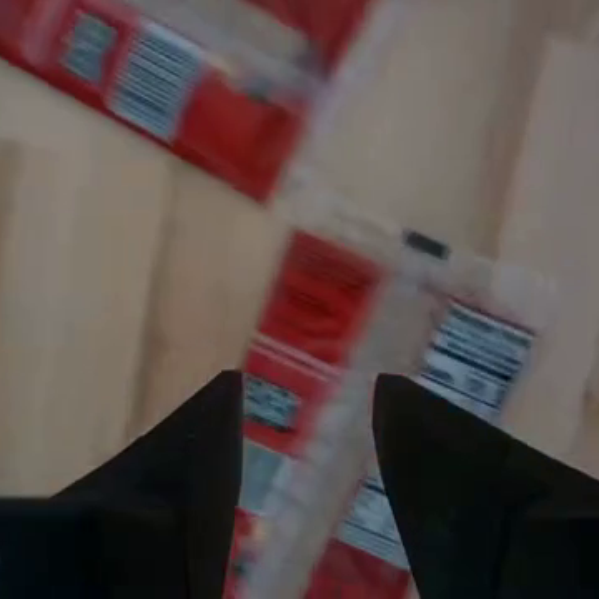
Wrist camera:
Q: Suppose you drive the end effector forward by 20 cm. Would you still come up short of the single bag at 396,360? (yes/no)
A: no
Q: Relative to my fingertips, how far to the side is the single bag at 396,360? Use centimetres.
A: 4.3 cm right
